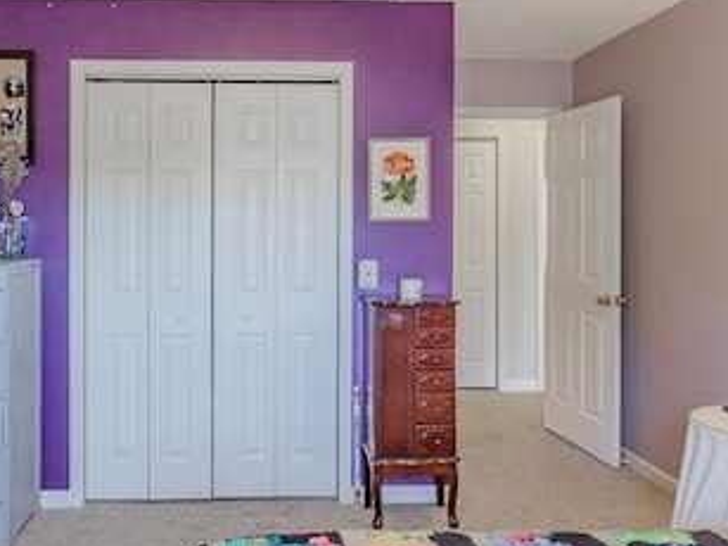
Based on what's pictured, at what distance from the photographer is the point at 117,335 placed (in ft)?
11.5

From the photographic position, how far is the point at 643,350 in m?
4.17

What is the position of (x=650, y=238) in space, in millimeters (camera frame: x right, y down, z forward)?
(1505, -193, 4083)

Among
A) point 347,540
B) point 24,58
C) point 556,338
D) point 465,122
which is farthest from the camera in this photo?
point 465,122

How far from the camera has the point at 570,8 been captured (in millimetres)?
3703

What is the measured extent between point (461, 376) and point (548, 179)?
6.38 ft

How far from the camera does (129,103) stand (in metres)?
3.42

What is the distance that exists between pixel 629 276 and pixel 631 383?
59 centimetres

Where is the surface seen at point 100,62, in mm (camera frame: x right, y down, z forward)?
(-1257, -1002, 3365)

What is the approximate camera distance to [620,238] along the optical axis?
13.7ft

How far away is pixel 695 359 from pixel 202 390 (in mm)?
2353

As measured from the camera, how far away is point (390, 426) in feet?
10.7

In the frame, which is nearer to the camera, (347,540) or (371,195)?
(347,540)

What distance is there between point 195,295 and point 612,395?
2.31 m

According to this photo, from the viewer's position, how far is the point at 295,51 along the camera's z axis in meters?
3.49

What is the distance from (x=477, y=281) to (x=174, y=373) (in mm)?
3203

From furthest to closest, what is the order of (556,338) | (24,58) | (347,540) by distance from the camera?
(556,338), (24,58), (347,540)

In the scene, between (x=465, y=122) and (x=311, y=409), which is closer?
(x=311, y=409)

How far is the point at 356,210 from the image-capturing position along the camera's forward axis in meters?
3.58

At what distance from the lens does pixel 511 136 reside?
609 cm

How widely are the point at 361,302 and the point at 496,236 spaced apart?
283cm

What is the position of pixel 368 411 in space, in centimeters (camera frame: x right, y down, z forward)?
(1, 66, 360)

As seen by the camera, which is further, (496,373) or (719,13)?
(496,373)
